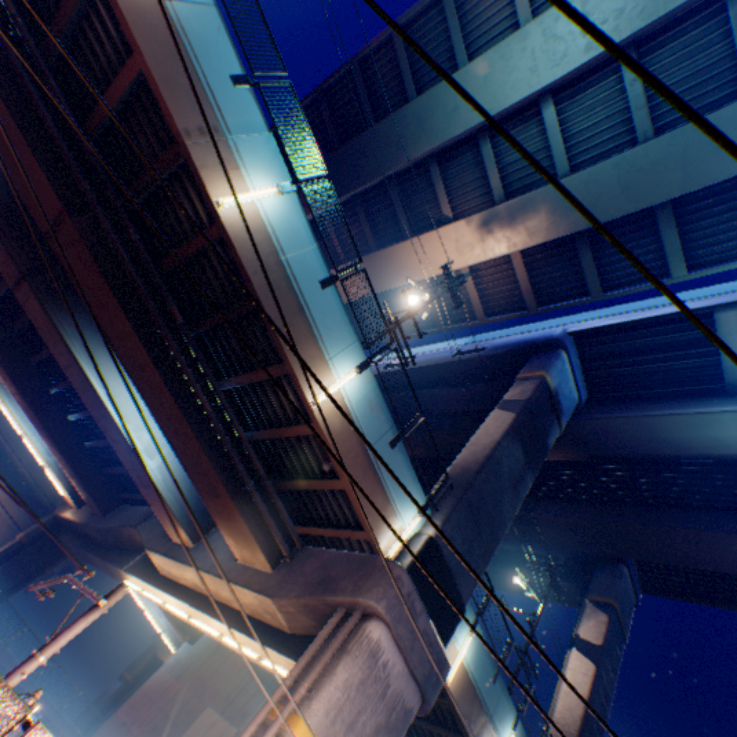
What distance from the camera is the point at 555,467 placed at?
27.2 metres

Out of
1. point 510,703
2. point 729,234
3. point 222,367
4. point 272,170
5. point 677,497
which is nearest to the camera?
point 272,170

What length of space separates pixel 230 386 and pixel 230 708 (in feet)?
63.5

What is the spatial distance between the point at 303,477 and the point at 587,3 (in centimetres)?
1805

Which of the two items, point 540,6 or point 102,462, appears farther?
point 102,462

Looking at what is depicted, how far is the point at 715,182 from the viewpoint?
15.6 meters

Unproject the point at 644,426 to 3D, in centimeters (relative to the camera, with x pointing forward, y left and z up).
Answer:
(2153, -1321, -284)

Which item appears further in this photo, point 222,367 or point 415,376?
point 415,376

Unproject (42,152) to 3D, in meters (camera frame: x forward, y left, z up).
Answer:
(10.52, 7.75, 5.10)

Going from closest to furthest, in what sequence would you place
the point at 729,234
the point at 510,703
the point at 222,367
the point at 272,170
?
1. the point at 272,170
2. the point at 222,367
3. the point at 510,703
4. the point at 729,234

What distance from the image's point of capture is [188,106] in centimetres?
969

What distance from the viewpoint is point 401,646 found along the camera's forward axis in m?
11.0

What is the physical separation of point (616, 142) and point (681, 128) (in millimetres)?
2692

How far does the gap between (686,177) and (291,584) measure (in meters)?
18.8

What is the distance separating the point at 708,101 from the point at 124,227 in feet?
63.4

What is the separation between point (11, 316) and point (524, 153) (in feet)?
91.0

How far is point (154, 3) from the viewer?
947 cm

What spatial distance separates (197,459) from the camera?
12.9 meters

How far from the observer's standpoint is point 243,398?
13049 millimetres

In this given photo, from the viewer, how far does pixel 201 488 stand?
13772 mm

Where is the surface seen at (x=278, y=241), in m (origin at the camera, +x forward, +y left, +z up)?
(10.97, 2.22, 3.09)

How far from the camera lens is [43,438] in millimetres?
24553

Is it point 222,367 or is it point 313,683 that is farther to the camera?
point 222,367
